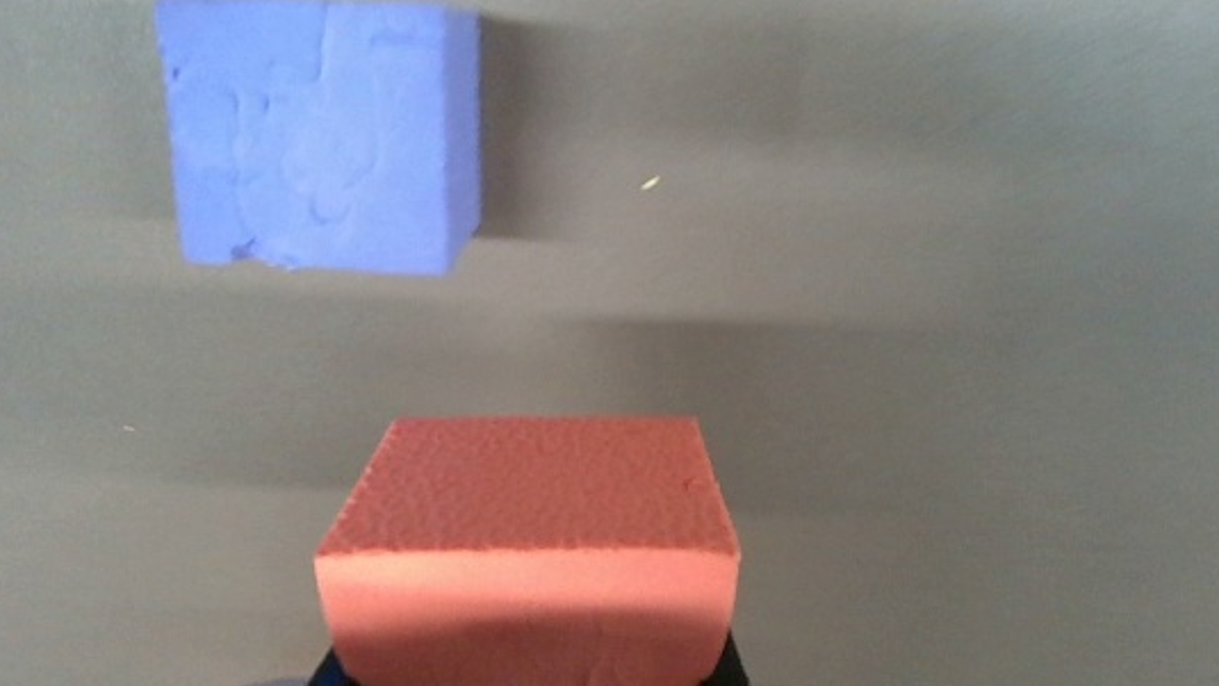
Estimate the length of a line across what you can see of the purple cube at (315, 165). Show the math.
Actual size ≈ 5.5 cm
Edges: (313, 268), (320, 1)
Size in pixels = √((320 − 313)² + (268 − 1)²) = 267 px
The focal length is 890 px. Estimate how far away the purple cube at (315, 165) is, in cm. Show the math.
Depth = focal length × actual size ÷ size in pixels = 890 × 5.5 ÷ 267 = 18.3 cm
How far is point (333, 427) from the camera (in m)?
0.273
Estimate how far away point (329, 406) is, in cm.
27.1
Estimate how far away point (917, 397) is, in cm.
27.0
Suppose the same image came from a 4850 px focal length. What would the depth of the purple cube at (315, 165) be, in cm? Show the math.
Depth = focal length × actual size ÷ size in pixels = 4850 × 5.5 ÷ 267 = 99.9 cm
